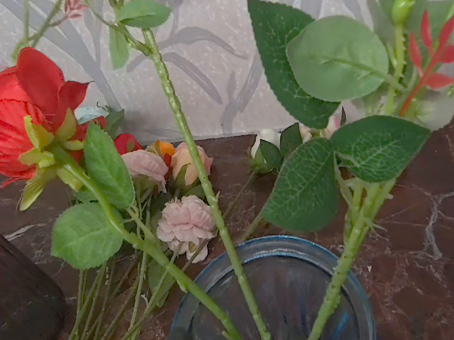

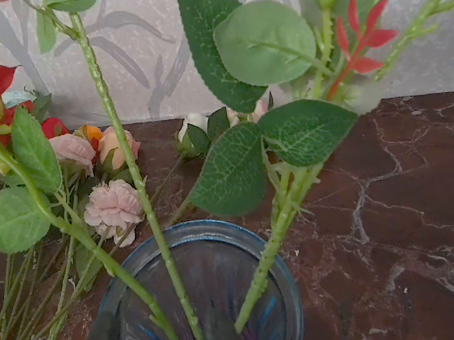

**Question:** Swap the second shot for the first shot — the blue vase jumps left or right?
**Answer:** Right.

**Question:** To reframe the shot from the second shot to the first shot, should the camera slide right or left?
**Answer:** Left.

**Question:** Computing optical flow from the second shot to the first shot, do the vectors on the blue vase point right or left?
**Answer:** Right.

